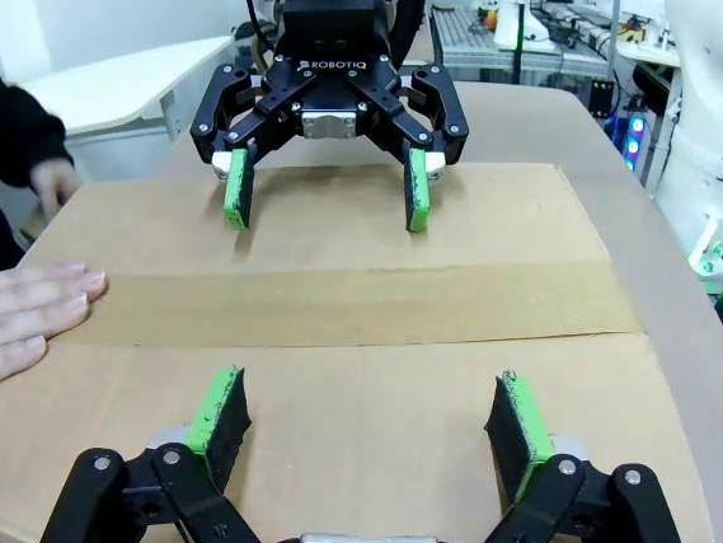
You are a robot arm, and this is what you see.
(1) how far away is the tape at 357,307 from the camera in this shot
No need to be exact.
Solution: Roughly 0.20 meters.
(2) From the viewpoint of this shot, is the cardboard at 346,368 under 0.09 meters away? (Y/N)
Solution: N
